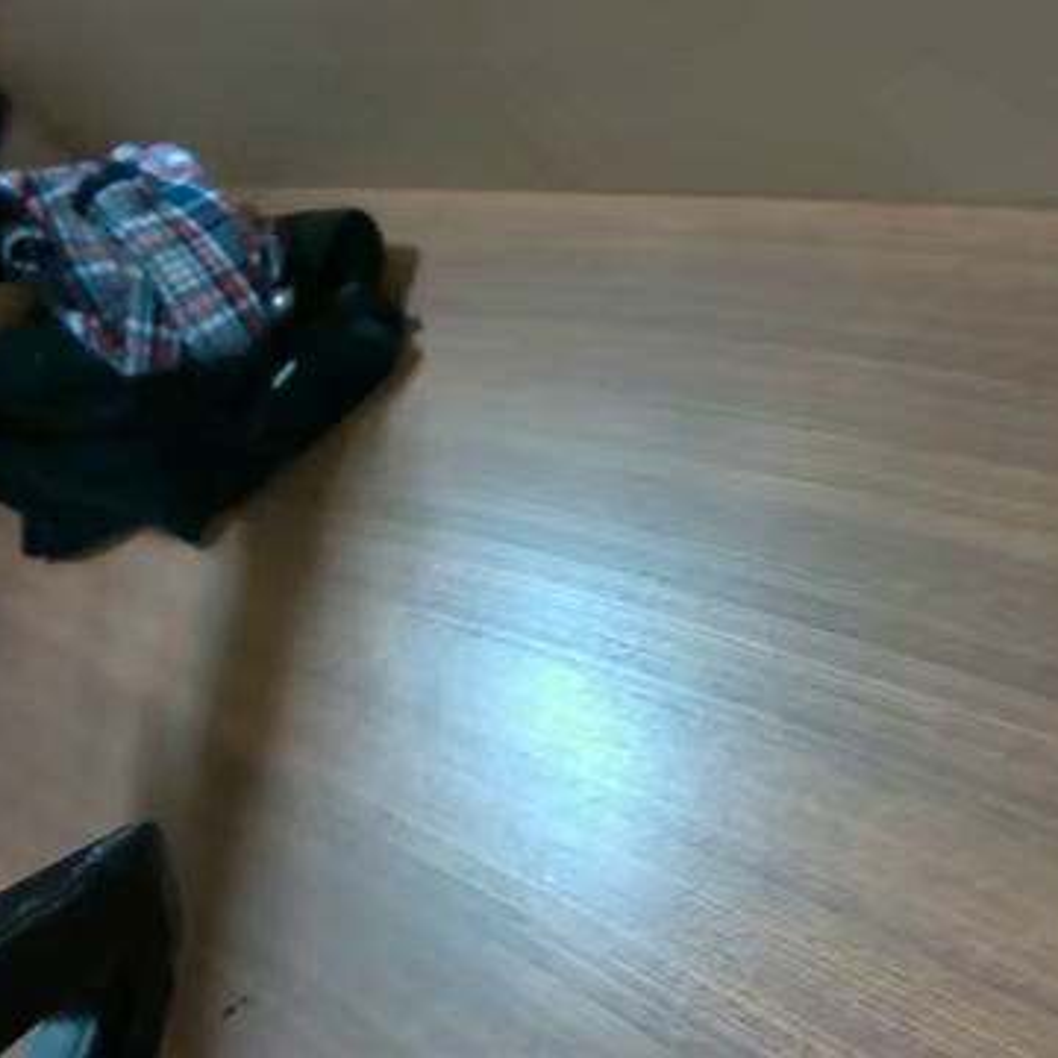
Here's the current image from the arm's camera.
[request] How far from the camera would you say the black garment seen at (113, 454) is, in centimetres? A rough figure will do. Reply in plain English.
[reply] The black garment seen at (113, 454) sits 58cm from the camera.
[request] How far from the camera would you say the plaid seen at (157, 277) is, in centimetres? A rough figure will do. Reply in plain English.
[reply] The plaid seen at (157, 277) sits 53cm from the camera.
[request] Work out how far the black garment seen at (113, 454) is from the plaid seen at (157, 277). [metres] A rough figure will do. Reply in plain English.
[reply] In the real scene, the black garment seen at (113, 454) and the plaid seen at (157, 277) are separated by 0.12m, point to point.
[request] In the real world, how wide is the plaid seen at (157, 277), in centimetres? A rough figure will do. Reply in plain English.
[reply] The plaid seen at (157, 277) measures 13cm across.
